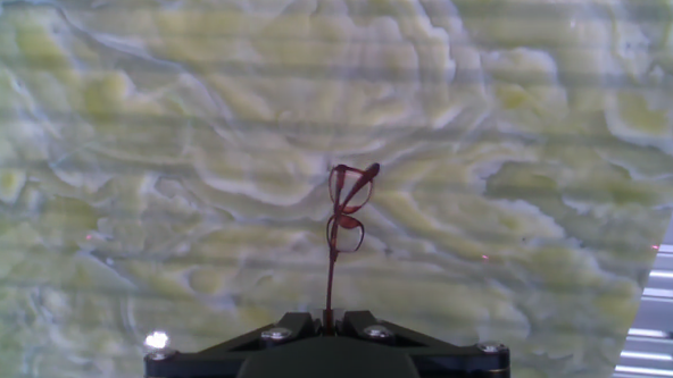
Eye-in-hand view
Question: Which has more distance from the camera: point (659, 67) or point (636, 358)?
Answer: point (636, 358)

Question: Which has more distance from the camera: point (380, 286) or point (503, 149)?
Answer: point (380, 286)

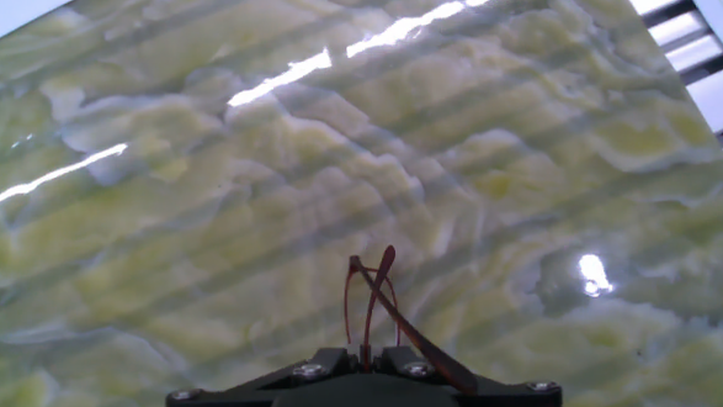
Question: Which has more distance from the camera: point (703, 46) or point (580, 385)?
Answer: point (703, 46)

Question: Which has more distance from the camera: point (503, 315) or point (10, 152)?
Answer: point (10, 152)

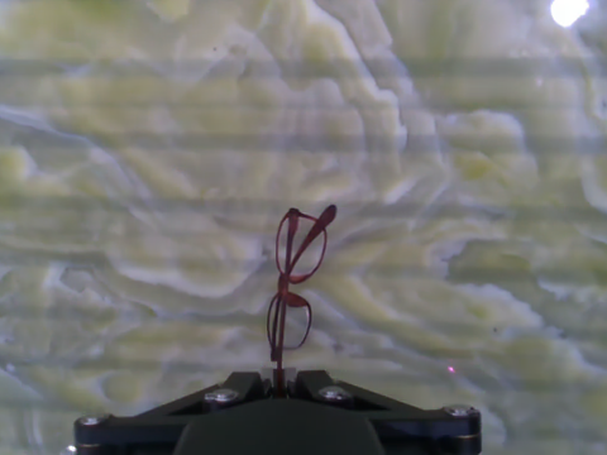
Question: Which has more distance from the camera: point (103, 369) or point (291, 190)?
Answer: point (103, 369)

